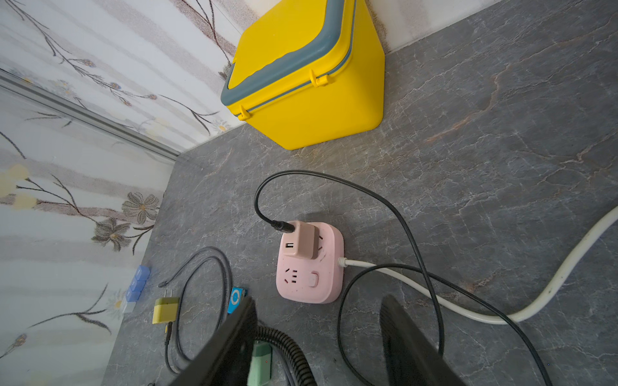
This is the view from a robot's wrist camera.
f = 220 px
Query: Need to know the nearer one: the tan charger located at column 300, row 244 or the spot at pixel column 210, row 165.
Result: Looking at the tan charger located at column 300, row 244 and the spot at pixel column 210, row 165, the camera sits closer to the tan charger located at column 300, row 244.
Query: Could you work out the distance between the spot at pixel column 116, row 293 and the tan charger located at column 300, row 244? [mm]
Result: The estimated distance from the tan charger located at column 300, row 244 to the spot at pixel column 116, row 293 is 775mm.
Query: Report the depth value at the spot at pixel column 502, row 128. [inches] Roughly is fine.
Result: The distance from the camera to the spot at pixel column 502, row 128 is 9in.
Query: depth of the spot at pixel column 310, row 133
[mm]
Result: Seen from the camera, the spot at pixel column 310, row 133 lies at a depth of 371mm.
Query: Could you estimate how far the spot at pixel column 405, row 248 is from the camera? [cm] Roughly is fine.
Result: From the lens, the spot at pixel column 405, row 248 is about 26cm away.
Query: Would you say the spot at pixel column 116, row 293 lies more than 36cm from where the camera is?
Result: Yep
